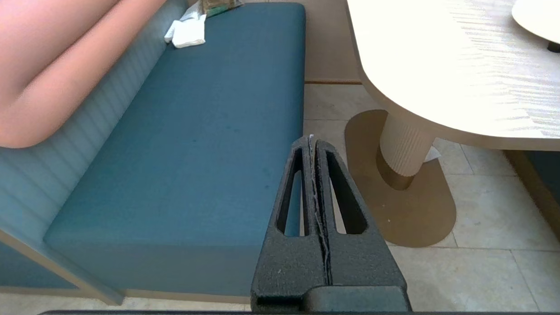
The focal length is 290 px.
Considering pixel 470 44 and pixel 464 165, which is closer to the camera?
pixel 470 44

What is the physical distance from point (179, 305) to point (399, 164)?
0.872m

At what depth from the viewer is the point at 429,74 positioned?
41.7cm

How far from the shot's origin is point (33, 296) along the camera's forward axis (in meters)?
0.924

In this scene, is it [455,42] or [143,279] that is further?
[143,279]

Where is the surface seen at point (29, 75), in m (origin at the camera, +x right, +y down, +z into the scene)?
(-0.410, -0.134, 0.489)

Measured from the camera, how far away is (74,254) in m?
0.593

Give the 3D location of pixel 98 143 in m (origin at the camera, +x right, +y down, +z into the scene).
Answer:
(-0.440, -0.033, 0.723)

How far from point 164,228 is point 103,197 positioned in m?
0.168

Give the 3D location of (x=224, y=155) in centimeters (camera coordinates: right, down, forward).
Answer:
(-12.9, -0.4, 70.3)

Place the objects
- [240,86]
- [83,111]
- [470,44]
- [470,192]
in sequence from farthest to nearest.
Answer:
1. [470,192]
2. [240,86]
3. [83,111]
4. [470,44]

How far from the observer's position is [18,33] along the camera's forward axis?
1.582 feet

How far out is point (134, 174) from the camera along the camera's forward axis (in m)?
0.670

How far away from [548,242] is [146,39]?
5.079 ft

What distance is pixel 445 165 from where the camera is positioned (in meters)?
1.269

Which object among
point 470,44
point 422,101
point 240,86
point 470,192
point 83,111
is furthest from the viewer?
point 470,192

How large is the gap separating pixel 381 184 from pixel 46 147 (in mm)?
1067

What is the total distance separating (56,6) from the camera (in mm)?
538

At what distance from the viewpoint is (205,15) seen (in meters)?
1.216

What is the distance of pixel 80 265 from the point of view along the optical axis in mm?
655

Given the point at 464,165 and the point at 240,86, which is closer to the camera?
the point at 240,86

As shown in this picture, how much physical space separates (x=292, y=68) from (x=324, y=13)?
2.031ft

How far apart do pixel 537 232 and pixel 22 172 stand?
1509mm
